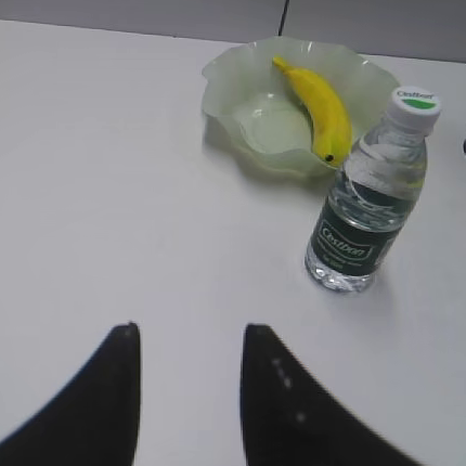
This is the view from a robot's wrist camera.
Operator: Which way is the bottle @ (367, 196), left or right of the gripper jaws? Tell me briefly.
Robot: That's right.
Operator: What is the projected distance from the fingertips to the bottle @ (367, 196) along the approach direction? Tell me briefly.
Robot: 247 millimetres or so.
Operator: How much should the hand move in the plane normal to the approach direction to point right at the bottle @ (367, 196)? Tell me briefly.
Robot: Move 124 millimetres right and 41 millimetres down.
